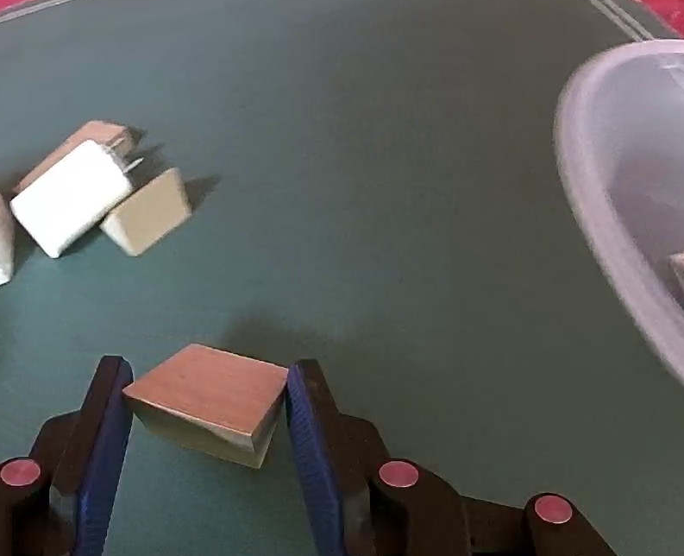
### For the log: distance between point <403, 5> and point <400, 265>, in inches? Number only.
8.9

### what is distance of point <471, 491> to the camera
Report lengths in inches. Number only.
5.5

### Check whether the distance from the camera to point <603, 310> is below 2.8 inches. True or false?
False

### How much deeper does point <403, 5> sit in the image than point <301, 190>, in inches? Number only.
4.4

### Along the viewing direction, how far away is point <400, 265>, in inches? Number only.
7.5

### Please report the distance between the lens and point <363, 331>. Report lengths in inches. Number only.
6.8

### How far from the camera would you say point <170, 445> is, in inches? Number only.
5.9

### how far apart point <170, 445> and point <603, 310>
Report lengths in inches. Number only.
5.9

